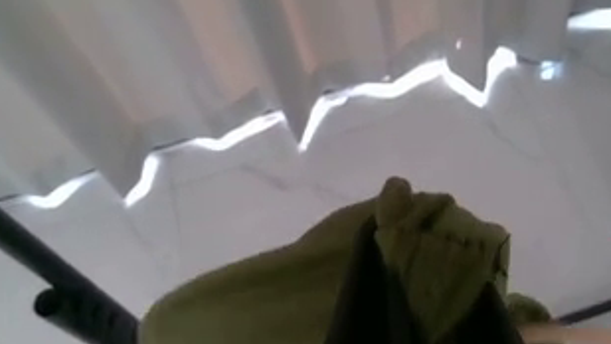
What distance is the surface at [485, 137] from the camera at (meters)? Leave out the unit. 1.35
From where this photo was taken, how far away is the surface at [129, 18] (meters)? Leave out the unit. 1.22
How far away does the surface at [265, 224] sit from the point where this was shot (meters)? Leave out the unit. 1.36
Range to the surface at [315, 103] (meters)? Leave out the unit. 1.47
Tell me the distance between the surface at [265, 224] and the surface at [315, 103]. In meters, please. Leave out the unit. 0.30
How far into the scene is the surface at [86, 224], counting from the camera (meters)? Leave out the unit. 1.47
